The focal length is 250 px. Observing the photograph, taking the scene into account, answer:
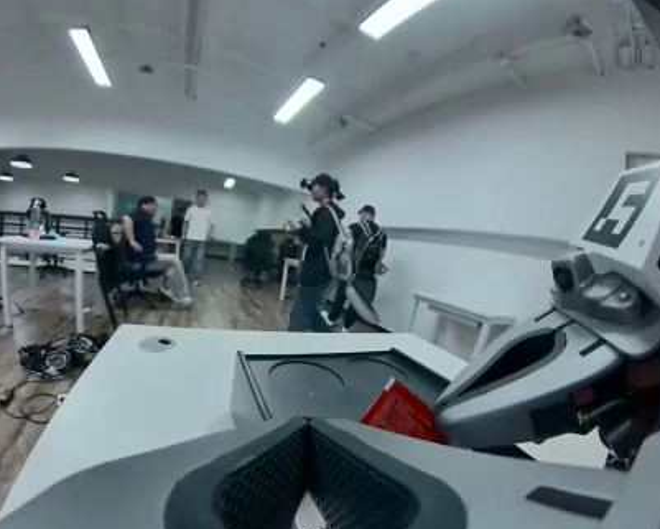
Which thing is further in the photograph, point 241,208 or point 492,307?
point 241,208

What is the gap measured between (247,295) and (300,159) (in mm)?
2783

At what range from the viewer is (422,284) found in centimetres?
284.1

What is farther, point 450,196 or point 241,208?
point 241,208

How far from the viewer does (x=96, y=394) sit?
0.199 m

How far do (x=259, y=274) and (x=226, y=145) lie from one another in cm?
249.3

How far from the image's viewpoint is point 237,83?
10.699 ft

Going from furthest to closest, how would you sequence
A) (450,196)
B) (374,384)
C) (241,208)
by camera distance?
(241,208) > (450,196) > (374,384)

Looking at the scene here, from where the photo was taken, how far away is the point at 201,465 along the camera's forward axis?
5.2 centimetres

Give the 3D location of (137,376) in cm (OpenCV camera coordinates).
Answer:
(-26.4, 14.9, 26.2)

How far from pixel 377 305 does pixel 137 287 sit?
10.147 ft

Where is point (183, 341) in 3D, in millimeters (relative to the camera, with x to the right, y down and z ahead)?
(-272, 140, 401)

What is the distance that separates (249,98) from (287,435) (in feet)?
15.372

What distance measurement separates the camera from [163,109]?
3.247 m

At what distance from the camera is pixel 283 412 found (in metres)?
0.180

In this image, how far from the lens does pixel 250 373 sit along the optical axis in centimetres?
21.1

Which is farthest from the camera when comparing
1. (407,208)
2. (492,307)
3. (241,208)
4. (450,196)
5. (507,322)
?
(241,208)

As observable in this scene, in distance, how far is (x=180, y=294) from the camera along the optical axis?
282.7 centimetres

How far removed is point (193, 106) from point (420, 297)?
14.510 feet

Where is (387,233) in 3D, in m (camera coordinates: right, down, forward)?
(0.785, -0.432, 3.404)

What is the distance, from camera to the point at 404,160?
10.681 feet

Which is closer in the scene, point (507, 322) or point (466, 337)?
point (507, 322)

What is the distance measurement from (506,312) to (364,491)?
2.526 m
